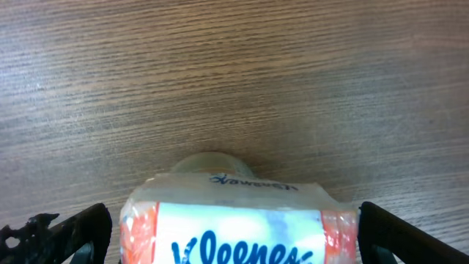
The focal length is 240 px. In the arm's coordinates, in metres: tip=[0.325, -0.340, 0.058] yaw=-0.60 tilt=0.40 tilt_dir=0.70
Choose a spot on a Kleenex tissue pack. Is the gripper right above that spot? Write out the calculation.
Kleenex tissue pack: pixel (238, 231)
Spot straight below the gripper: (222, 174)
Error right in the image ≈ -0.003 m
Error up in the image ≈ 0.014 m (measured parallel to the ground, though from here the point appears below the landing spot)
Image right, in the arm's axes = (cos(yaw), sin(yaw)) = (cos(-0.60), sin(-0.60)) = (0.825, -0.565)
Image up, in the arm's axes = (-sin(yaw), cos(yaw)) = (0.565, 0.825)
Move = error right × image right + error up × image up = -0.003 × (0.825, -0.565) + 0.014 × (0.565, 0.825) = (0.005, 0.013) m
Goal = tip + move = (0.325, -0.340) + (0.005, 0.013) = (0.330, -0.327) m
Distance to move = √(0.005² + 0.013²) = 0.014 m
Lined up (within 0.02 m)? 0.014 < 0.02, so yes
